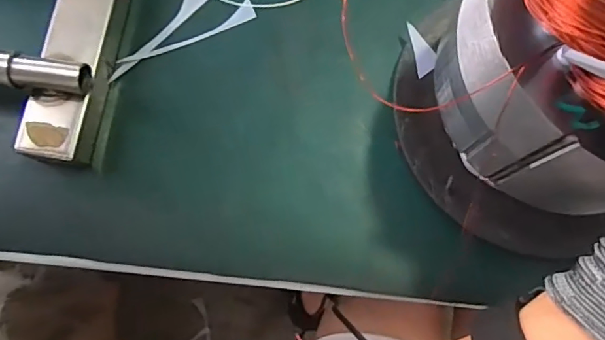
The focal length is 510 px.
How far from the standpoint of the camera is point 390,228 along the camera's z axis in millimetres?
338

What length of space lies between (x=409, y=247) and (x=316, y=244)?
0.06 meters

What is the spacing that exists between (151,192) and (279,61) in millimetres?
127

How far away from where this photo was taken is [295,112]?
361 mm

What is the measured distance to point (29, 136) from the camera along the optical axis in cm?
32.9

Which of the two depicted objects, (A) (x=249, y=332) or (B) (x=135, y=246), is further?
(A) (x=249, y=332)

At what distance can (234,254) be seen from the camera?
13.81 inches

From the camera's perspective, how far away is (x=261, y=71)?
365 millimetres

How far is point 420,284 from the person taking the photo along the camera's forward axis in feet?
1.07

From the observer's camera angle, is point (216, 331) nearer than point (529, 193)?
No

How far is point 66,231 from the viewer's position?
344 mm

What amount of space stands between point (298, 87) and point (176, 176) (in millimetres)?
105

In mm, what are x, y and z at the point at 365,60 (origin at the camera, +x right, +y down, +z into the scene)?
(46, -80, 363)

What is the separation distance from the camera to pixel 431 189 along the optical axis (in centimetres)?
32.9

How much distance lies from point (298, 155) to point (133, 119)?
116mm

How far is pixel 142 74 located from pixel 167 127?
43 mm

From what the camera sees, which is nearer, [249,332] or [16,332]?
[16,332]

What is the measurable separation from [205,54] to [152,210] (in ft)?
0.38

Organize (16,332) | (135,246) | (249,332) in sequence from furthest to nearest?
(249,332)
(16,332)
(135,246)

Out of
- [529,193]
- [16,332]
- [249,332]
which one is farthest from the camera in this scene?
[249,332]

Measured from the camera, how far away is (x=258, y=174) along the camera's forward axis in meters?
0.36

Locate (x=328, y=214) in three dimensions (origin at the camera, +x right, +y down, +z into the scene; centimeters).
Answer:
(1.8, 3.0, 35.3)

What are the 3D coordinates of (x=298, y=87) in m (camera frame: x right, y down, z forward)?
(-0.003, -0.059, 0.362)
